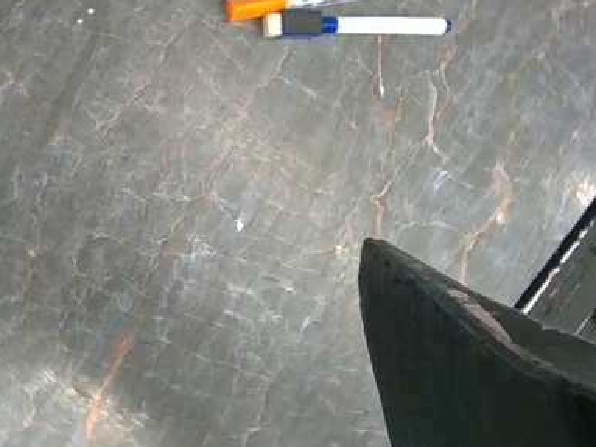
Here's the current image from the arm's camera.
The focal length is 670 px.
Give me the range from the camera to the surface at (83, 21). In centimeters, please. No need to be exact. 31 centimeters.
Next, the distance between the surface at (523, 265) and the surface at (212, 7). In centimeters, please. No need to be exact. 24 centimeters.
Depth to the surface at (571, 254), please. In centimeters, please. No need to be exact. 45 centimeters.
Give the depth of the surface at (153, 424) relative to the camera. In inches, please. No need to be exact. 13 inches.
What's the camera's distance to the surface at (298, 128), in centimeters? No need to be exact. 36 centimeters.
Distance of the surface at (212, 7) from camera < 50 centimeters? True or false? True.
